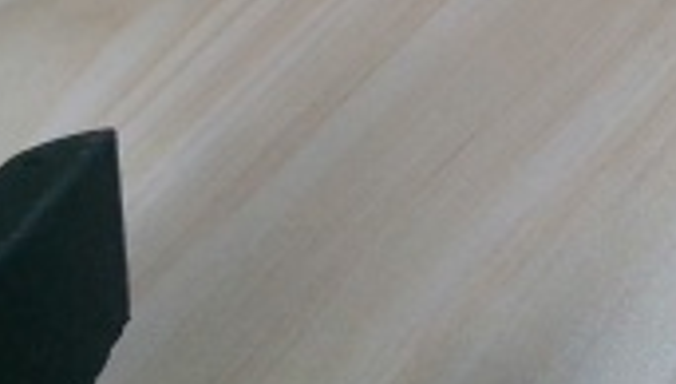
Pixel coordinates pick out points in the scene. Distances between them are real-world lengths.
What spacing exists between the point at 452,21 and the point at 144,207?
7.8cm

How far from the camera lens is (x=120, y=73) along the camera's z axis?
0.183 metres

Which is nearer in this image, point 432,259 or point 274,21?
point 432,259

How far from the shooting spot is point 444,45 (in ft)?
0.615

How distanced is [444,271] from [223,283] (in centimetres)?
4.2

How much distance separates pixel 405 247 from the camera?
168mm

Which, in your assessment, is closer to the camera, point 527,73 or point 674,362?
point 674,362

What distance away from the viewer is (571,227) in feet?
0.559

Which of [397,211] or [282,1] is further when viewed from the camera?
[282,1]

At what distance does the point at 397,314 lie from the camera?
0.163 meters

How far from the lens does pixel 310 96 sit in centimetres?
18.1

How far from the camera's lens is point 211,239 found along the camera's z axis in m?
0.168

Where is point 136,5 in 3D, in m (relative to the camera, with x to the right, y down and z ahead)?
(-0.045, -0.042, 0.190)

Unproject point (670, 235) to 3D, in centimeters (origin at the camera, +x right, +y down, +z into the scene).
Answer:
(6.6, 0.9, 17.0)

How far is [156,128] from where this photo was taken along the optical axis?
0.583 feet

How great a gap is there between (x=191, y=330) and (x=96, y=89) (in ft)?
0.185

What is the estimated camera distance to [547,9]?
19.2cm

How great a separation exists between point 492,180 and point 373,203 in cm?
2.5

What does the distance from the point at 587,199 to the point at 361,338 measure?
0.054m

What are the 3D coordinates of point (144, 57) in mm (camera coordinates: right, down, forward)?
(-41, -29, 184)
